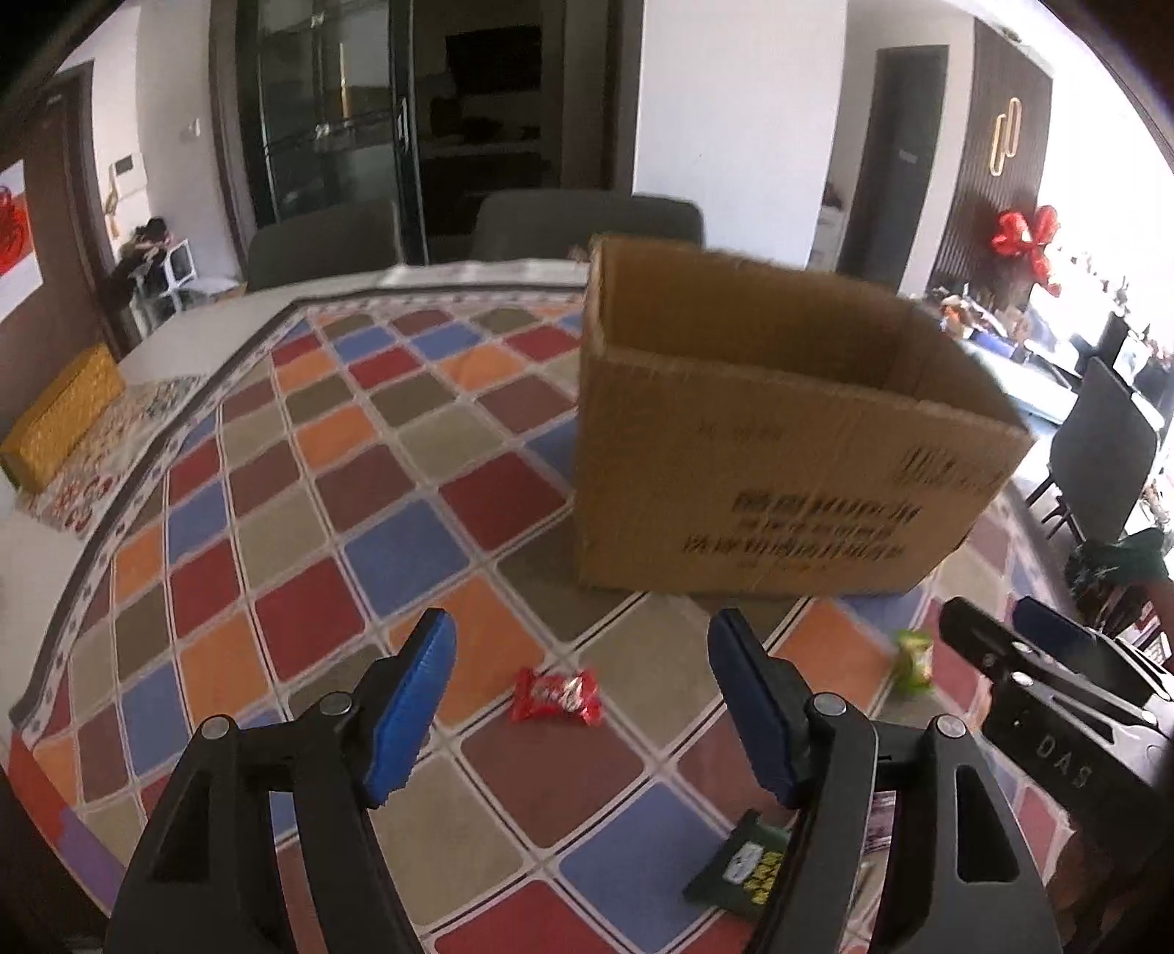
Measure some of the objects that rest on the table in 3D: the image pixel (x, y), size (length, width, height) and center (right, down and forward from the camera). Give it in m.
- red candy packet: [576, 696], [0.042, 0.024, 0.016], [-0.015, 0.107, 0.201] m

